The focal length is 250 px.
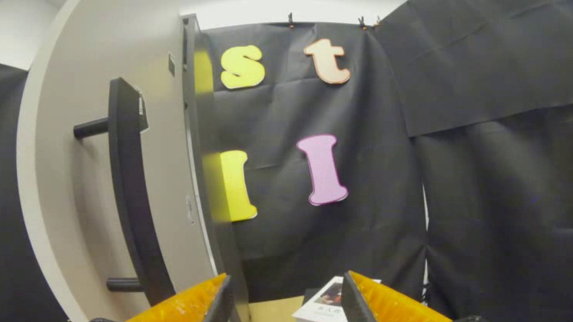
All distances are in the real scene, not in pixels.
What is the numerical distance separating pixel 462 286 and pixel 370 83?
1.102 m

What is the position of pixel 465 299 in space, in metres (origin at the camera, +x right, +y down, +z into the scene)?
(0.767, 0.636, 0.665)

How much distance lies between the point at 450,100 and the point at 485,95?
0.157m

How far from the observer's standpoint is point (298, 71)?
104.9 centimetres

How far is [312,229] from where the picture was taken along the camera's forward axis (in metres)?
0.948

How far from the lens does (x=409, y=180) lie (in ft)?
3.173

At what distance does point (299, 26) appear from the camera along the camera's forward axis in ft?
3.589

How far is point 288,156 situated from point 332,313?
0.677m

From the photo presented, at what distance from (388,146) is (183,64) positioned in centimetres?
85.6

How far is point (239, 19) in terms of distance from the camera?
108.8 centimetres

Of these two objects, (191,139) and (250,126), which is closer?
(191,139)

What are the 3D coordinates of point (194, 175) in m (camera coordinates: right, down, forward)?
(-0.166, 0.027, 0.422)

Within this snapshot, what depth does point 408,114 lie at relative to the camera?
3.207 ft

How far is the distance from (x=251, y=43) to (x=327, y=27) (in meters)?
0.403

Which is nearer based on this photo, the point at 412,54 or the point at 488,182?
the point at 488,182

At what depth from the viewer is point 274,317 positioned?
0.697 metres

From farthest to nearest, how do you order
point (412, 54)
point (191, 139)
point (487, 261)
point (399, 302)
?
point (412, 54), point (487, 261), point (191, 139), point (399, 302)

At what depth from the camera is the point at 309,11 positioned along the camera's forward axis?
44.67 inches

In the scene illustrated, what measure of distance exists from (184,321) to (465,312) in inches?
46.54

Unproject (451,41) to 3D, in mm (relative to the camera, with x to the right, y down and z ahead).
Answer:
(625, -545, 678)

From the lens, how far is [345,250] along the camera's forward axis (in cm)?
94.5

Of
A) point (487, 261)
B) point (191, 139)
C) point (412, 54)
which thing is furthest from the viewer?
point (412, 54)
